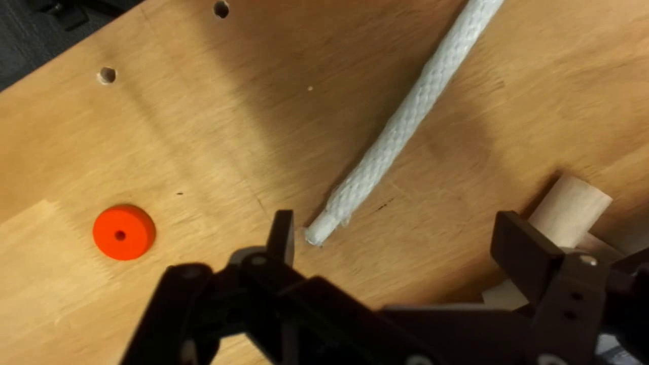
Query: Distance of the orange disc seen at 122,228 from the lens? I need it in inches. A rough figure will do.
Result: ~10 in
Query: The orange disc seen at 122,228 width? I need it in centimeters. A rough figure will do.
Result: ~4 cm
